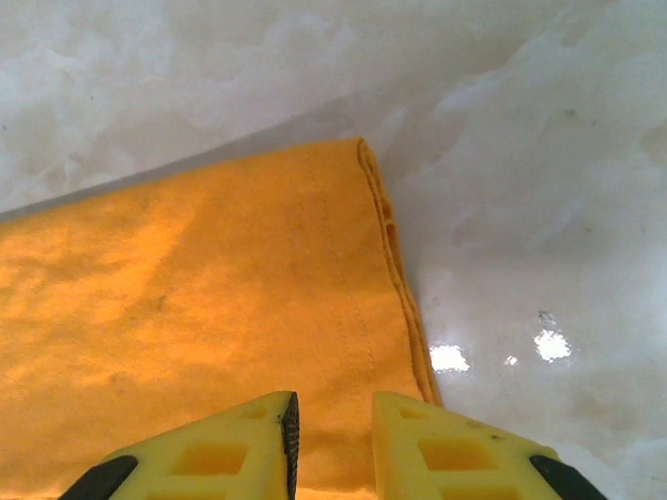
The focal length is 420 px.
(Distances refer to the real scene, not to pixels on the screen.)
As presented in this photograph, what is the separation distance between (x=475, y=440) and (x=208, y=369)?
4.10 inches

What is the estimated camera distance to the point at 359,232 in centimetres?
12.7

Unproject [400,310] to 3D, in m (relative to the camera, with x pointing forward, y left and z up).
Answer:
(0.131, -0.021, -0.019)

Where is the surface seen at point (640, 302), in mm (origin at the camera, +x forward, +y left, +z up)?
(122, -90, -15)

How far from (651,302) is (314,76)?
0.386 feet

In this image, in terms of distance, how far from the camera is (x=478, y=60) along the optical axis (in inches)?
4.46

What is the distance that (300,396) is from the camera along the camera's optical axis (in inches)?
5.65

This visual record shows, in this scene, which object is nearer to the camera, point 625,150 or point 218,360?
point 625,150

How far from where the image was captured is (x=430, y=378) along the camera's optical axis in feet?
0.446

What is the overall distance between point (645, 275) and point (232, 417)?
118mm

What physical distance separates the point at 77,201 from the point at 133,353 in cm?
5.7

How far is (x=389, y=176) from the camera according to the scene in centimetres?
12.4

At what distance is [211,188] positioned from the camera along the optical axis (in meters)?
0.131

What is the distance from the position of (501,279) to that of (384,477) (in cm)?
7.3

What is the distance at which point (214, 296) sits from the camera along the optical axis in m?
0.141

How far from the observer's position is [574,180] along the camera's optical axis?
0.382 feet

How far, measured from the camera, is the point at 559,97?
112 mm

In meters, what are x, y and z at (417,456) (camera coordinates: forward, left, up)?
(0.064, -0.013, -0.032)

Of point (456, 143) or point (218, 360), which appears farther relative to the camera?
point (218, 360)

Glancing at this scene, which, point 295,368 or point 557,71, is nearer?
point 557,71

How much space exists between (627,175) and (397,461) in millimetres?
102
